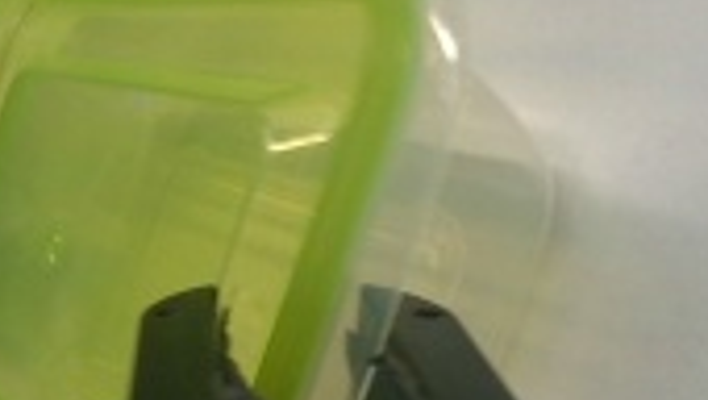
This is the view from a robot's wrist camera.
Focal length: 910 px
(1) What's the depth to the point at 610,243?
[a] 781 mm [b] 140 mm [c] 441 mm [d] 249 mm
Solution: [b]
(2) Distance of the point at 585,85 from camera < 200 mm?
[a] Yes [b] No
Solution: [a]
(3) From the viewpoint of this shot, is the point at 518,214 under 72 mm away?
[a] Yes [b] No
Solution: [b]
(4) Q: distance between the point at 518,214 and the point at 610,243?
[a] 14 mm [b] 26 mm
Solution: [a]
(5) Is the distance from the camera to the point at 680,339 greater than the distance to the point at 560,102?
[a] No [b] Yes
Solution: [a]
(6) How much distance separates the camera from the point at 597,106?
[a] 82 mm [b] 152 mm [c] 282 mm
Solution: [b]
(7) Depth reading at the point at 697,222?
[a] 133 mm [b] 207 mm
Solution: [a]
